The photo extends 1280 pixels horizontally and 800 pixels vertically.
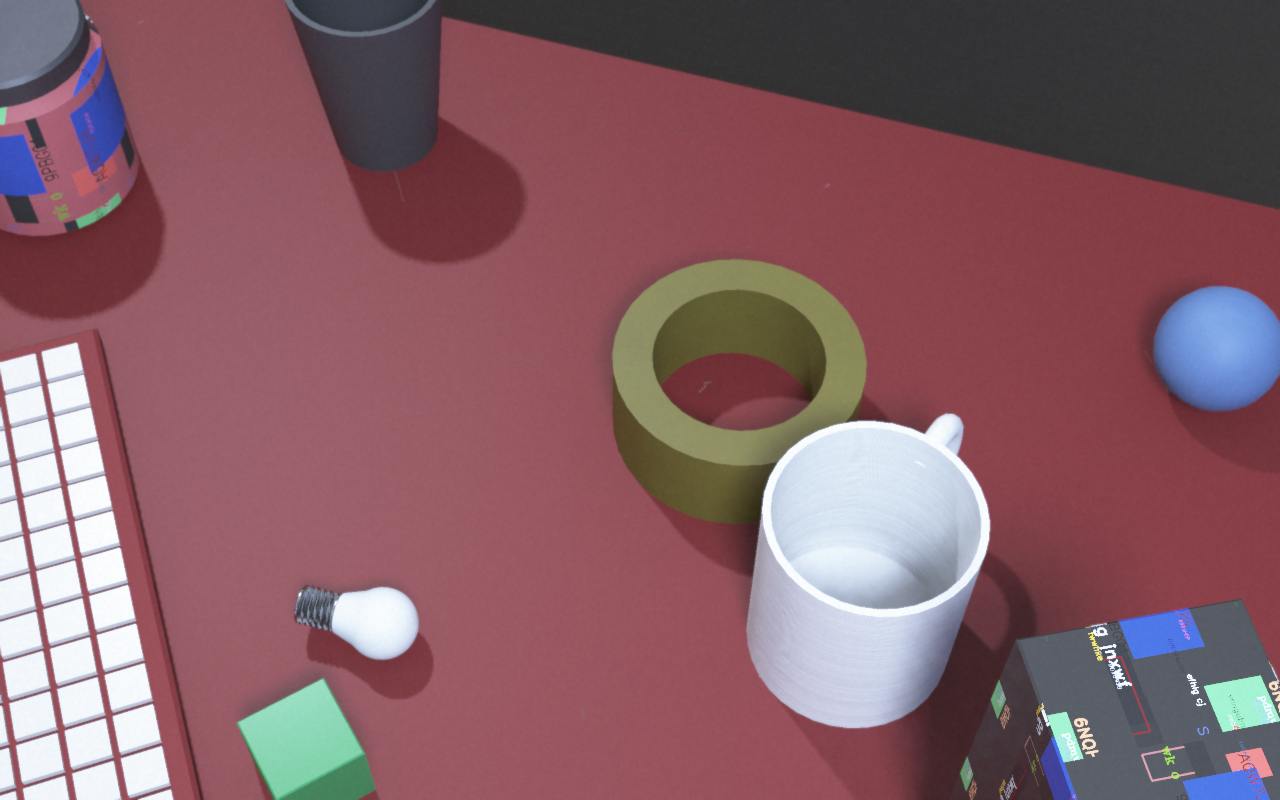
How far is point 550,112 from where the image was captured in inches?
35.68

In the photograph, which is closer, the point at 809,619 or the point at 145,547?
the point at 809,619

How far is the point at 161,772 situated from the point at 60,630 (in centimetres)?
8.0

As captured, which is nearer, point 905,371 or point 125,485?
point 125,485

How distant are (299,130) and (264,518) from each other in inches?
9.13

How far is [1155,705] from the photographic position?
0.49 metres

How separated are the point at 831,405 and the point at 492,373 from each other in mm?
165

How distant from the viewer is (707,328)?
801mm

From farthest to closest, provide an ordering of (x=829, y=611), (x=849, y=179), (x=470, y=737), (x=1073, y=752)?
(x=849, y=179), (x=470, y=737), (x=829, y=611), (x=1073, y=752)

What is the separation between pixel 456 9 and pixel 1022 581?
30.39 inches

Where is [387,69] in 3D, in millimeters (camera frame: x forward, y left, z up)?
(814, 118, 155)

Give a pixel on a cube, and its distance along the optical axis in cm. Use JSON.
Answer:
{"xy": [307, 748], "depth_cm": 66.6}

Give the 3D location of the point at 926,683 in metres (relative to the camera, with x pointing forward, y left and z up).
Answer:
(0.701, -0.115, -0.114)

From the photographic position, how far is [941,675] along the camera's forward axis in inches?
28.49

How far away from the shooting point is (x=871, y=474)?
27.79 inches

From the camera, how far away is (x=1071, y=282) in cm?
84.6

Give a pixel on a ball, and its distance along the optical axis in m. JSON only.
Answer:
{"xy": [1218, 348], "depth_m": 0.762}

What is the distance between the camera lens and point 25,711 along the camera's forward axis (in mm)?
695

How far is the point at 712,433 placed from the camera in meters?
0.74
